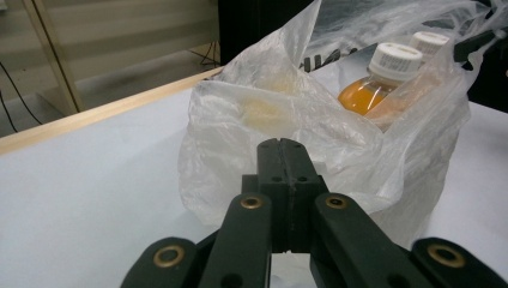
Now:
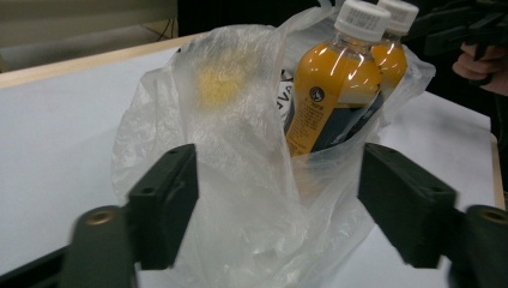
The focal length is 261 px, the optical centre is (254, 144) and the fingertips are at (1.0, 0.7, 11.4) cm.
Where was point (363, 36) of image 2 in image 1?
[396, 77]
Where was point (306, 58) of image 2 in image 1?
[344, 93]
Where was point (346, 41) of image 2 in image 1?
[380, 82]
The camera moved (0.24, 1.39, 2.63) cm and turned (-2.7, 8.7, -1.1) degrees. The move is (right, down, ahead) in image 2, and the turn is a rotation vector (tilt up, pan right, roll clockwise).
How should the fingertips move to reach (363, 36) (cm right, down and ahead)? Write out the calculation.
Match in image 1: (396, 77)
Lens distortion: small
Without the rotation = (396, 77) rotated by (2.7, -8.7, 1.1) degrees = (351, 71)
Parallax in y = 71 - 36 = 35 px
Pixels from centre = 71 - 144 = -73 px
Depth = (focal length * move down - pixels from centre * move ahead) / parallax = (261 * 1.39 - (-73) * 2.63) / 35 = (362.79 - (-191.99)) / 35 = 554.78 / 35 = 15.9 cm
Right of the camera = (x - centre x) * depth / focal length = (363 - 254) * 15.9 / 261 = 6.6 cm
Down from the camera = (y - centre y) * depth / focal length = (36 - 144) * 15.9 / 261 = -6.6 cm
Offset = (right, down, depth) - fingertips = (6.6, -6.6, 15.9) - (1.0, 0.7, 11.4) = (5.6, -7.3, 4.5) cm
Between the fingers? no
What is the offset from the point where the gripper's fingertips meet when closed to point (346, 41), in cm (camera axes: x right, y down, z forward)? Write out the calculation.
Match in image 1: (380, 82)
Lens distortion: small
Without the rotation = (380, 82) rotated by (2.7, -8.7, 1.1) degrees = (336, 75)
Parallax in y = 75 - 41 = 34 px
Pixels from centre = 75 - 144 = -69 px
Depth = (focal length * move down - pixels from centre * move ahead) / parallax = (261 * 1.39 - (-69) * 2.63) / 34 = (362.79 - (-181.47)) / 34 = 544.26 / 34 = 16.0 cm
Right of the camera = (x - centre x) * depth / focal length = (346 - 254) * 16.0 / 261 = 5.6 cm
Down from the camera = (y - centre y) * depth / focal length = (41 - 144) * 16.0 / 261 = -6.3 cm
Offset = (right, down, depth) - fingertips = (5.6, -6.3, 16.0) - (1.0, 0.7, 11.4) = (4.6, -7.0, 4.6) cm
Between the fingers? no
